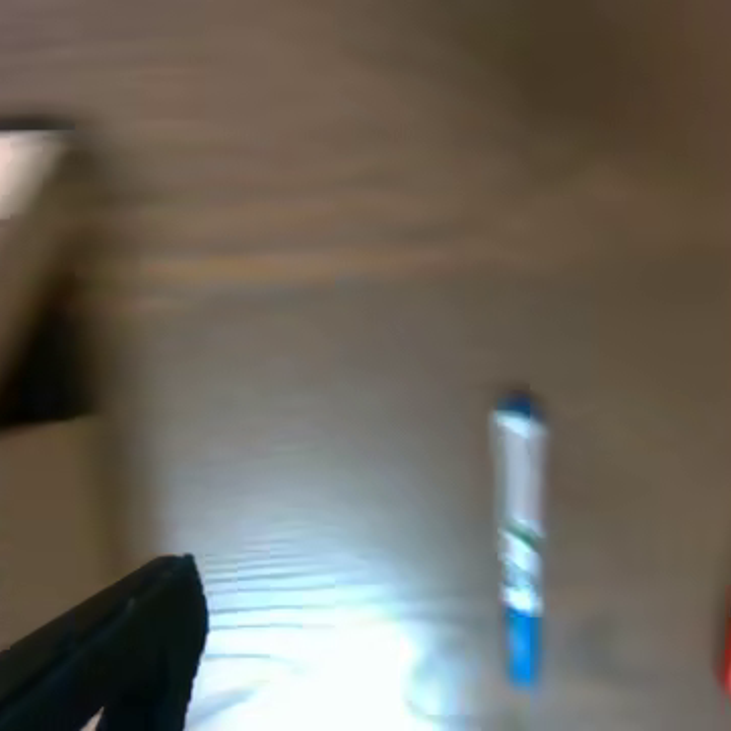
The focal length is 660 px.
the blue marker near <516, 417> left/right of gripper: right
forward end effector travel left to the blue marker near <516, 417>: 213 millimetres
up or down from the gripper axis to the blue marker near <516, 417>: down
